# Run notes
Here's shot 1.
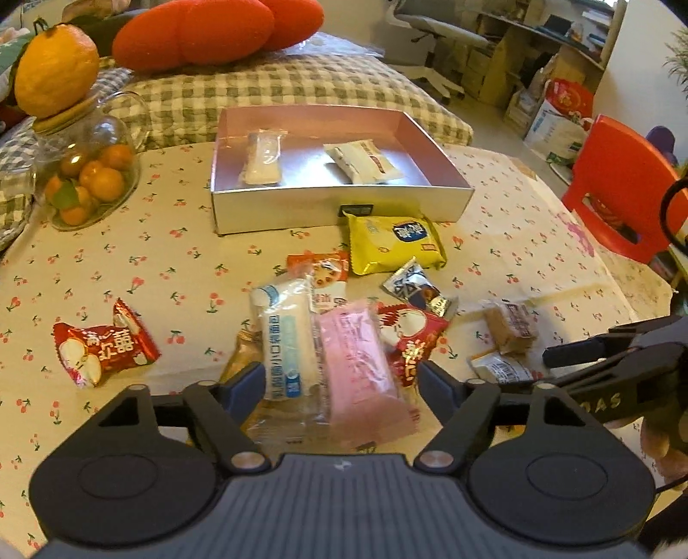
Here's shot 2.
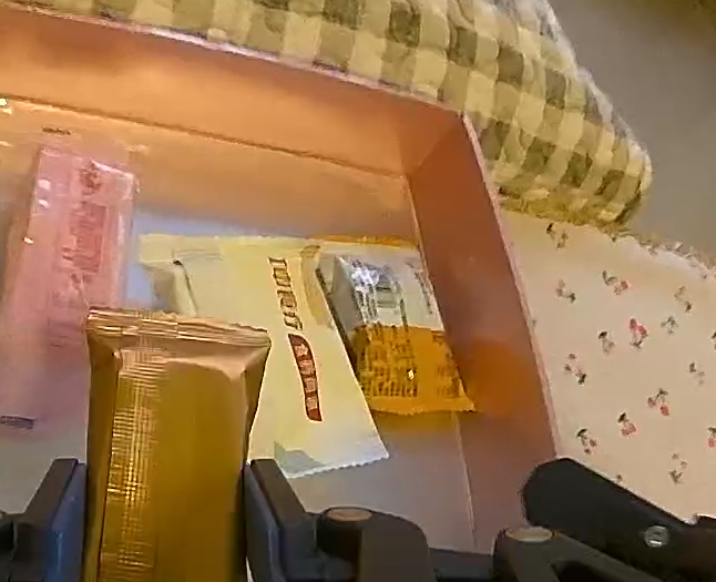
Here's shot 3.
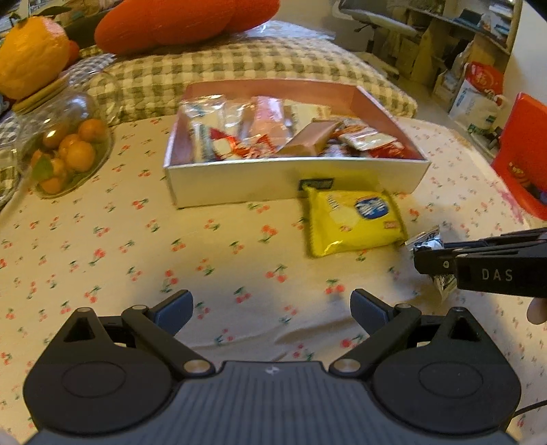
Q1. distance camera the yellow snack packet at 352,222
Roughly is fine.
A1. 191 mm

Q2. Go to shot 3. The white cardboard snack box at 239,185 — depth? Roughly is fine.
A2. 207 mm

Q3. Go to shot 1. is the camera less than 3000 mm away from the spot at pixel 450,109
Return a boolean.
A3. true

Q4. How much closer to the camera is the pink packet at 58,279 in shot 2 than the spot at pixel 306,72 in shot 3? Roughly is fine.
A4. 111 mm

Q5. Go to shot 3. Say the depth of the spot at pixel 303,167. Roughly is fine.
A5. 201 mm

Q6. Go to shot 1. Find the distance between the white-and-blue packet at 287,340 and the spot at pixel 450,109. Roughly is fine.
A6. 1888 mm

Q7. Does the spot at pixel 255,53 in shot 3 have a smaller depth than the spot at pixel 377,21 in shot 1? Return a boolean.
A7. true

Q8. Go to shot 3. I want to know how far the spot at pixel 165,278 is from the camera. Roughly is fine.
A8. 178 mm

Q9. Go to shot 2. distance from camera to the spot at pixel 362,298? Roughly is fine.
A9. 291 mm

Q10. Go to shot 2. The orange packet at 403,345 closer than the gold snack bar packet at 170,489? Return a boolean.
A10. false

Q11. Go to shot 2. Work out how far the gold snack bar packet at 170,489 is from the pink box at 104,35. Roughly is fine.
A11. 191 mm

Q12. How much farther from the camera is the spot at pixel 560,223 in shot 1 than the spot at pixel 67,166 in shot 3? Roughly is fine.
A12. 170 mm

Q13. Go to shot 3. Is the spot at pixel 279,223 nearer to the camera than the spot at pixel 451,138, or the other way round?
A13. the spot at pixel 279,223

